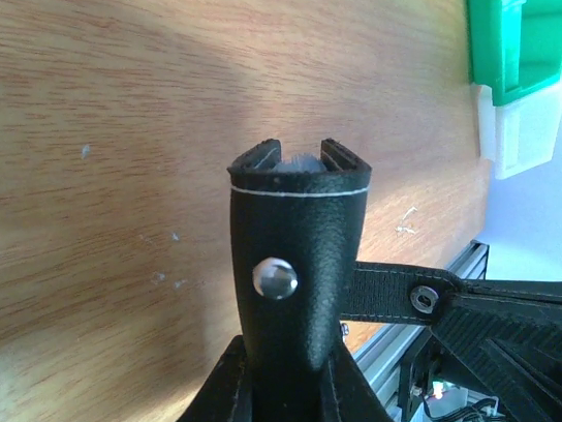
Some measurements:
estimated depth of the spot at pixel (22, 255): 9.6 centimeters
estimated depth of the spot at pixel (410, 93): 28.8 centimeters
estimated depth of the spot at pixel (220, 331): 15.8 centimeters
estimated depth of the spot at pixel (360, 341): 27.7 centimeters
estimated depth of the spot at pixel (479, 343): 12.0 centimeters
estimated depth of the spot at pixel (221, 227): 15.0 centimeters
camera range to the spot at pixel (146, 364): 13.0 centimeters
